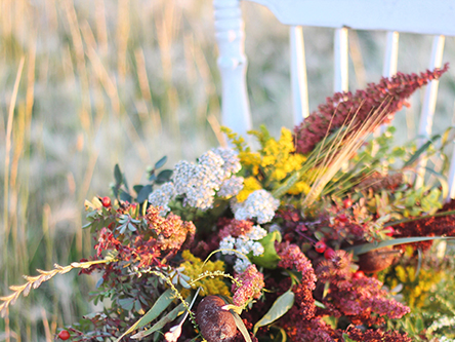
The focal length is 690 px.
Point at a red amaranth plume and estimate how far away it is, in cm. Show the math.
Location: (361, 107)
Edge pixels: (293, 138), (447, 68)
Apparent span = sqrt((447 - 293)^2 + (138 - 68)^2) = 169 px
Real span ≈ 20.1 cm
Depth = focal length * real span / apparent span = 690 * 20.1 / 169 = 82.1 cm
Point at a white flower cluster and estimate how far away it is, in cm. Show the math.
Location: (201, 181)
Edge pixels: (150, 202), (239, 164)
Apparent span = sqrt((239 - 150)^2 + (202 - 164)^2) = 97 px
Real span ≈ 10.9 cm
Depth = focal length * real span / apparent span = 690 * 10.9 / 97 = 77.5 cm
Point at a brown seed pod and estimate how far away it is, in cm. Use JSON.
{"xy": [215, 320], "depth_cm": 68.2}
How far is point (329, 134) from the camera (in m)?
0.859
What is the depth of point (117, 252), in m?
0.711
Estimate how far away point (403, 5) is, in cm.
92.0
